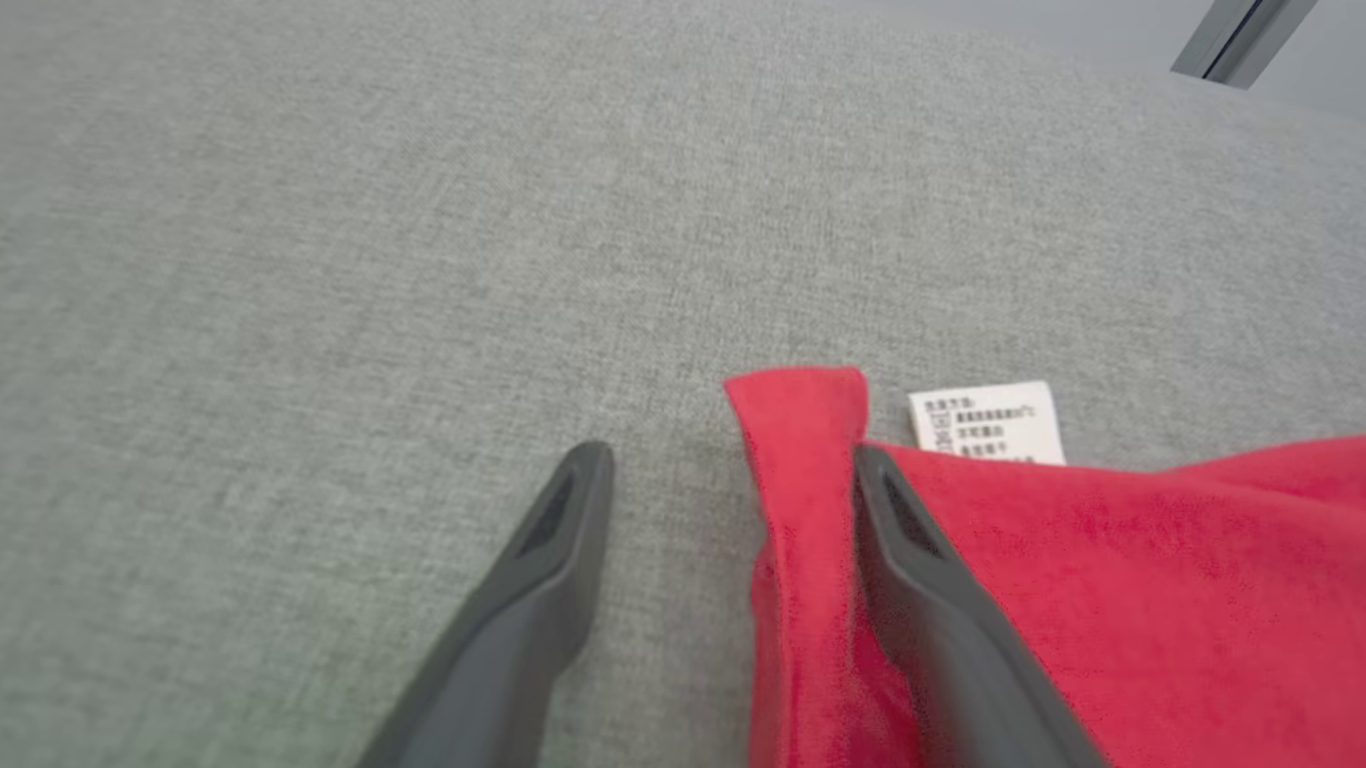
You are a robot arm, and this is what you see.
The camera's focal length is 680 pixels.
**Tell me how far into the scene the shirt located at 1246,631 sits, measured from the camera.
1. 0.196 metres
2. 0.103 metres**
2

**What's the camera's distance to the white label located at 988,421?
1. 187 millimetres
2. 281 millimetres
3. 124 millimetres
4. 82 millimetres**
3

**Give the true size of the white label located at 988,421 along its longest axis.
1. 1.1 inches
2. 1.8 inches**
1

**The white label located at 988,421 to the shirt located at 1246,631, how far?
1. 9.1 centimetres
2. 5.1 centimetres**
2

